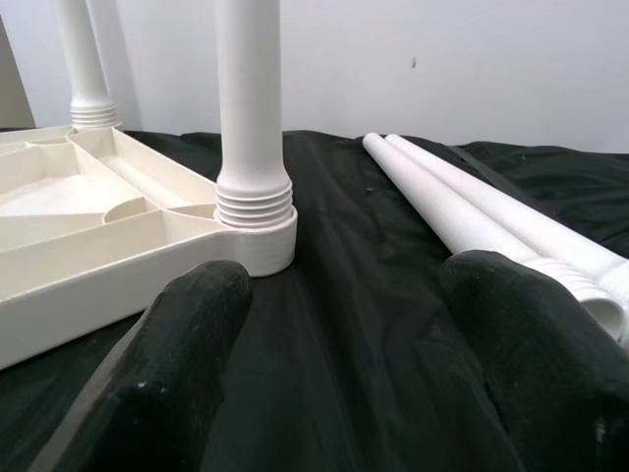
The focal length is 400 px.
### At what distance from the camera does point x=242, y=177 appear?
25.0 cm.

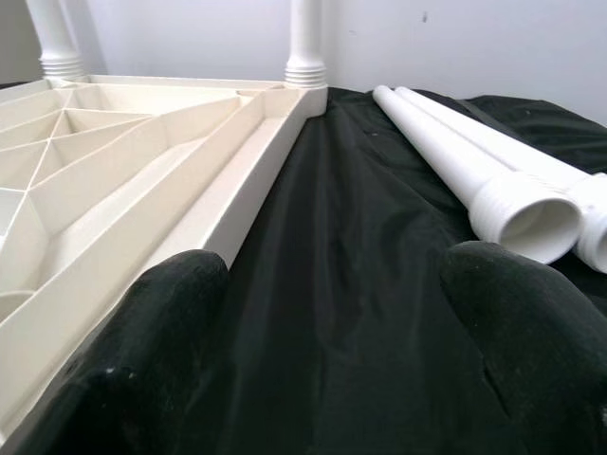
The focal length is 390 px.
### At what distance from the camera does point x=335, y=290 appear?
20.3 cm.

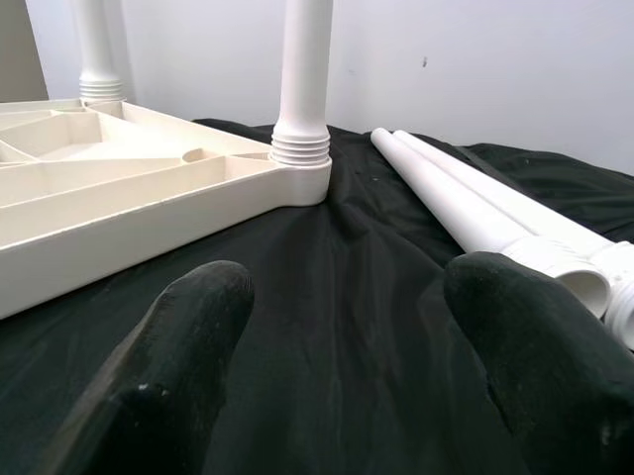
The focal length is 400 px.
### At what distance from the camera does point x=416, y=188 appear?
33.5 cm.

